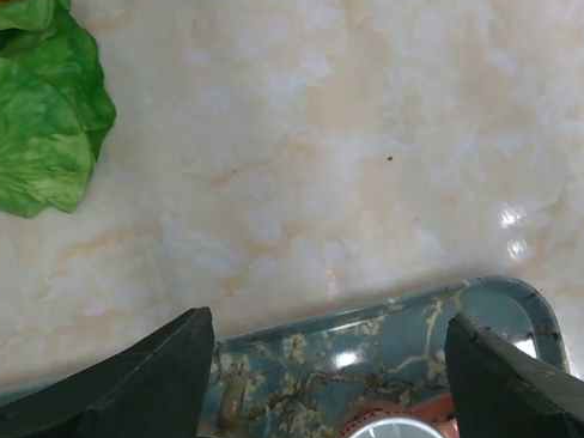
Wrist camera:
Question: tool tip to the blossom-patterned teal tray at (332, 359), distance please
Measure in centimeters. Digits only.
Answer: 20.6

